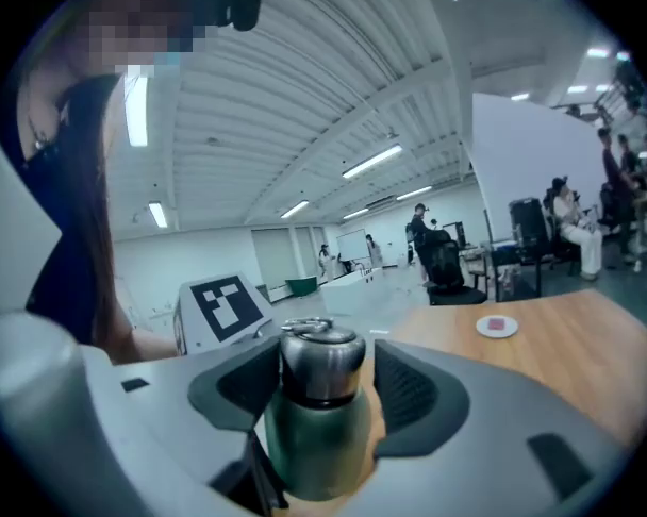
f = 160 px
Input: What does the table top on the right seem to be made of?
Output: It seems to be made of wood or a wood-look laminate.
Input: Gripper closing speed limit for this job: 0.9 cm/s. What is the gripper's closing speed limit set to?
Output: 0.9 cm/s
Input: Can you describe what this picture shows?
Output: A gripper's dark jaws are around a green bottle with a silvery top at a light wood table, in a large white room with several people in the background.
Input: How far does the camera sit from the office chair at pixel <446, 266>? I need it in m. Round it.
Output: Somewhere near 1.6 meters.
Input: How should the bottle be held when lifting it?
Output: Grip it firmly around its body and keep it upright so it doesn't slip or spill.
